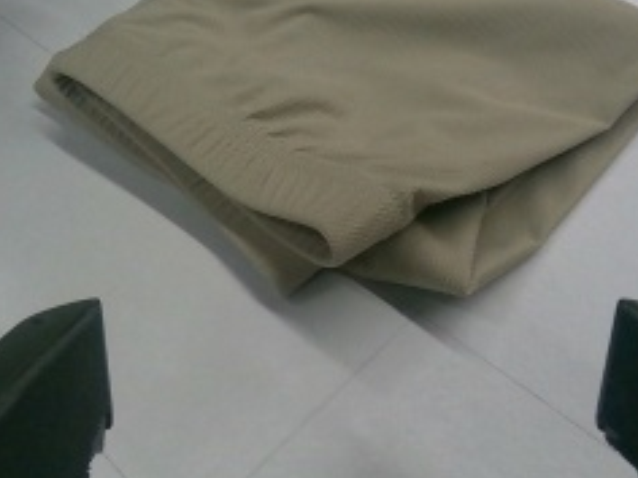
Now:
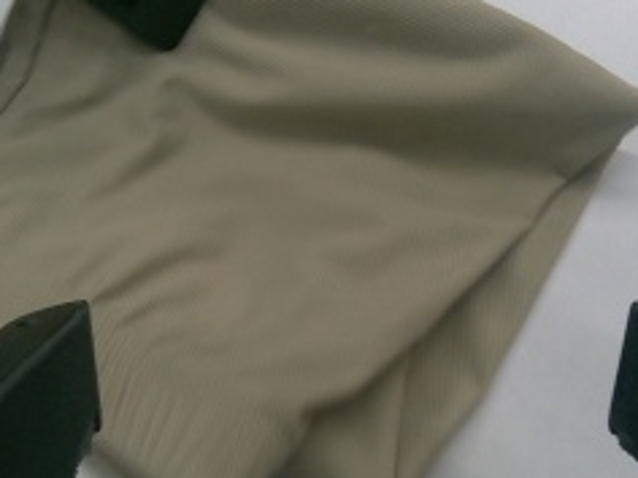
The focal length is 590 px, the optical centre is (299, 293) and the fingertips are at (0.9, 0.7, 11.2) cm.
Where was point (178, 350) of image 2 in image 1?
[315, 155]
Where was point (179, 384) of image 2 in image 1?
[316, 169]
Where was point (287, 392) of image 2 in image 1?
[400, 187]
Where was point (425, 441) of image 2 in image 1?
[491, 266]
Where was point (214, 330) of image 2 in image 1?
[343, 148]
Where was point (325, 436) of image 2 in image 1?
[421, 232]
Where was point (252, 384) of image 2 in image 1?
[374, 177]
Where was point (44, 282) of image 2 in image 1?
[214, 96]
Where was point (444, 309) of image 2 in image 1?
[526, 169]
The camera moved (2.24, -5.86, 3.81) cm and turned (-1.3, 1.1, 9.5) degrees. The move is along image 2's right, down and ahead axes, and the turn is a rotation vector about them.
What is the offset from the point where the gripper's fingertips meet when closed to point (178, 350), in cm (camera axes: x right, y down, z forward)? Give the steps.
Match in image 1: (315, 155)
Lens distortion: small
With the camera's turn undone = (315, 155) rotated by (1.3, -1.1, -9.5) degrees = (280, 141)
Shift in y = 141 − 350 = -209 px
Pixels from centre = 141 − 293 = -152 px
Depth = (focal length × move down − pixels from centre × move ahead) ÷ shift = (590 × (-5.86) − (-152) × 3.81) ÷ (-209) = (-3457.4 − (-579.12)) ÷ (-209) = -2878.28 ÷ (-209) = 13.8 cm
Right of the camera = (x − centre x) × depth ÷ focal length = (178 − 299) × 13.8 ÷ 590 = -2.8 cm
Down from the camera = (y − centre y) × depth ÷ focal length = (350 − 293) × 13.8 ÷ 590 = 1.3 cm
From the fingertips = (right, down, depth) − fingertips = (-2.8, 1.3, 13.8) − (0.9, 0.7, 11.2) = (-3.7, 0.6, 2.6) cm
Between the fingers? no
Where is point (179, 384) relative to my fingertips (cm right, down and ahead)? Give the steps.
Match in image 1: (316, 169)
Lens distortion: small
With the camera's turn undone = (316, 169) rotated by (1.3, -1.1, -9.5) degrees = (283, 155)
Shift in y = 155 − 384 = -229 px
Pixels from centre = 155 − 293 = -138 px
Depth = (focal length × move down − pixels from centre × move ahead) ÷ shift = (590 × (-5.86) − (-138) × 3.81) ÷ (-229) = (-3457.4 − (-525.78)) ÷ (-229) = -2931.62 ÷ (-229) = 12.8 cm
Right of the camera = (x − centre x) × depth ÷ focal length = (179 − 299) × 12.8 ÷ 590 = -2.6 cm
Down from the camera = (y − centre y) × depth ÷ focal length = (384 − 293) × 12.8 ÷ 590 = 2.0 cm
From the fingertips = (right, down, depth) − fingertips = (-2.6, 2.0, 12.8) − (0.9, 0.7, 11.2) = (-3.5, 1.3, 1.6) cm
Between the fingers? maybe
